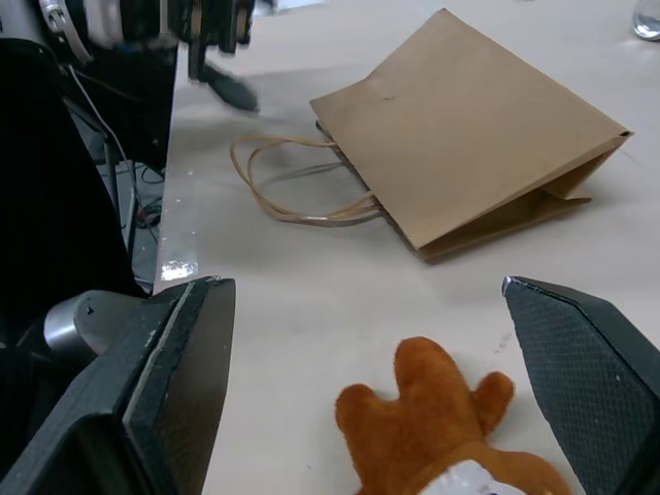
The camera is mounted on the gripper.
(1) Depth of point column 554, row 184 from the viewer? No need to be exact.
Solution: approx. 0.27 metres
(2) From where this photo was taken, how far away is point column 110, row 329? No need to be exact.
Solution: approx. 0.41 metres
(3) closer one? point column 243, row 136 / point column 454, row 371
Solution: point column 454, row 371
